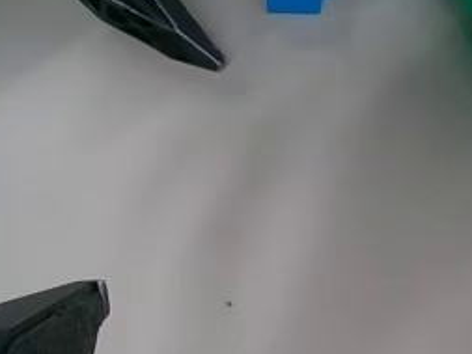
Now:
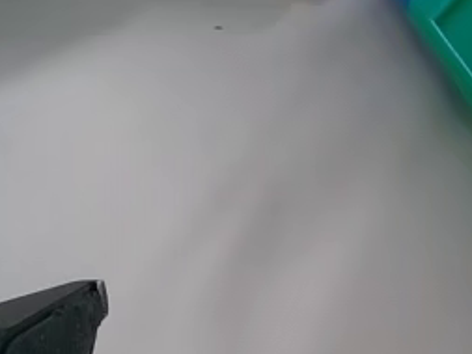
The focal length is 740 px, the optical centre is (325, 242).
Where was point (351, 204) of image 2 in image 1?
[344, 97]
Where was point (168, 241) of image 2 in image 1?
[171, 138]
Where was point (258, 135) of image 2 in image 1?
[250, 35]
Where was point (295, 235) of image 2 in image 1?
[292, 128]
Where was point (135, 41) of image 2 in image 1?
out of view
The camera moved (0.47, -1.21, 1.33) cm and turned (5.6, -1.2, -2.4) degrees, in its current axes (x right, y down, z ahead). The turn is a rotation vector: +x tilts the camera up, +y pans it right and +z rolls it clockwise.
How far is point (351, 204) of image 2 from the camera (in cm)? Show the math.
In image 1: (344, 97)
Lens distortion: small
With the camera's turn undone = (344, 97) rotated by (-5.6, 1.2, 2.4) degrees = (364, 172)
Disparity in y = 172 - 204 = -32 px
Pixels from centre = 172 - 242 = -70 px
Depth = (focal length · move down - pixels from centre · move ahead) / disparity = (740 · (-1.21) - (-70) · 1.33) / (-32) = (-895.4 - (-93.1)) / (-32) = -802.3 / (-32) = 25.1 cm
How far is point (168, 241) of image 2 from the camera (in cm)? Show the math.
In image 1: (171, 138)
Lens distortion: small
With the camera's turn undone = (171, 138) rotated by (-5.6, 1.2, 2.4) degrees = (191, 205)
Disparity in y = 205 - 241 = -36 px
Pixels from centre = 205 - 242 = -37 px
Depth = (focal length · move down - pixels from centre · move ahead) / disparity = (740 · (-1.21) - (-37) · 1.33) / (-36) = (-895.4 - (-49.21)) / (-36) = -846.19 / (-36) = 23.5 cm
